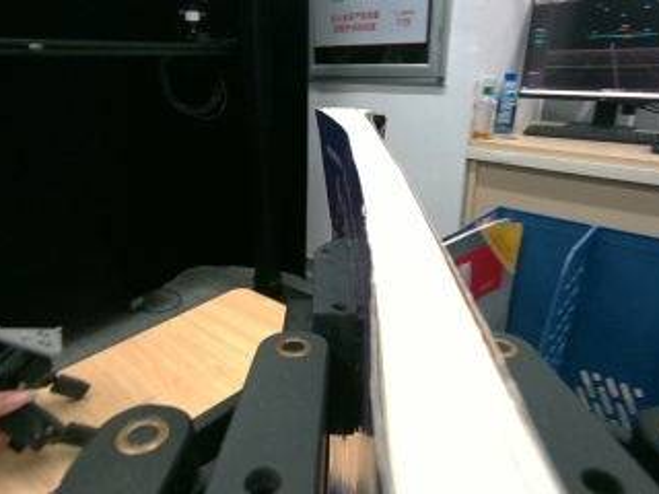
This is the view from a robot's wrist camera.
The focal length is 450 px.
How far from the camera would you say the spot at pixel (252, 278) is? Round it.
about 84 inches
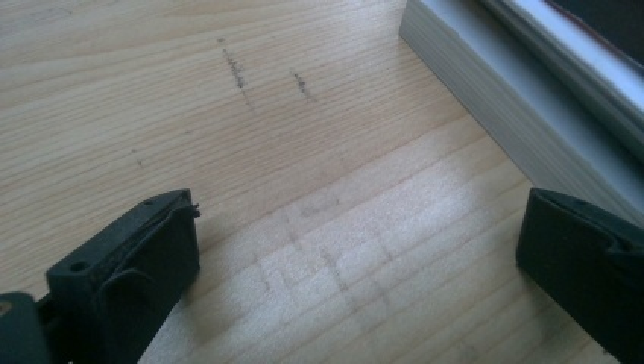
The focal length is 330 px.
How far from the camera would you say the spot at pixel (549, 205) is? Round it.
about 3 inches
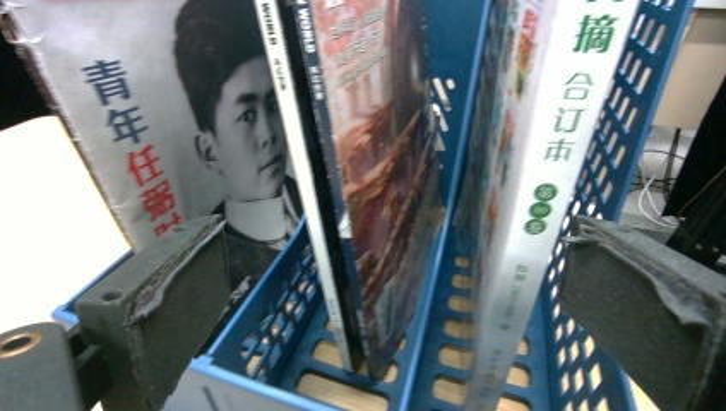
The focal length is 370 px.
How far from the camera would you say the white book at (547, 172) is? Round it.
about 5 inches
